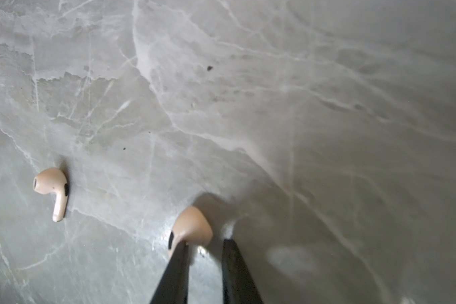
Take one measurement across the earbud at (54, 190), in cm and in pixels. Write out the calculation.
True span ≈ 2.6 cm
Edges: (42, 171), (65, 208)
Span in the image = √((65 - 42)² + (208 - 171)²) = 44 px
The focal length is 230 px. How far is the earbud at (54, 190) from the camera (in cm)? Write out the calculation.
Depth = focal length · true span / span in the image = 230 · 2.6 / 44 = 13.6 cm
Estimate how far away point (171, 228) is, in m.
0.111
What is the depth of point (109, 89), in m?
0.129
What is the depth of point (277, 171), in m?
0.089
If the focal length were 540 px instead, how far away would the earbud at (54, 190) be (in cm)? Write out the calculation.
Depth = focal length · true span / span in the image = 540 · 2.6 / 44 = 31.9 cm
